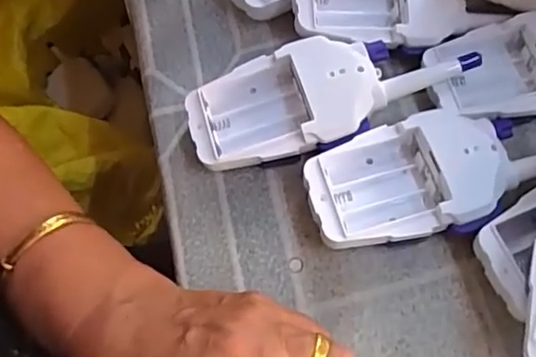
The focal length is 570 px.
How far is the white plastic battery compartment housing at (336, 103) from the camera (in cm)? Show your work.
Opposite edges: (196, 155), (478, 51)
True span ≈ 17.2 cm
Span in pixels = sqrt((478 - 196)^2 + (155 - 51)^2) = 301 px
Depth = focal length * true span / span in pixels = 570 * 17.2 / 301 = 32.6 cm
